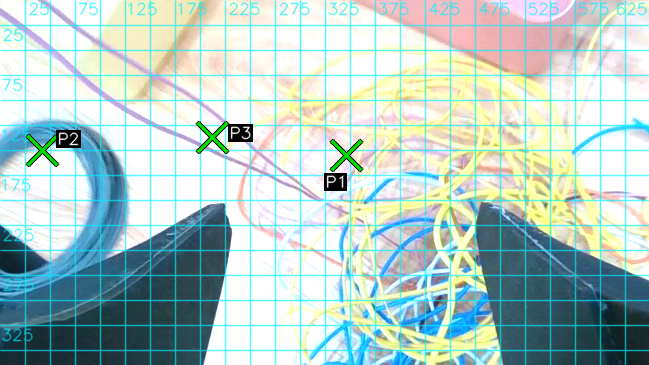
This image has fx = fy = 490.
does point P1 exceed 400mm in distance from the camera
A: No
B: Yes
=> A
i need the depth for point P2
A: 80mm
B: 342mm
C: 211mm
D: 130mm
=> B
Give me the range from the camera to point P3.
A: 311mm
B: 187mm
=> A
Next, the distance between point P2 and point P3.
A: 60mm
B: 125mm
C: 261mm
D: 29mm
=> B
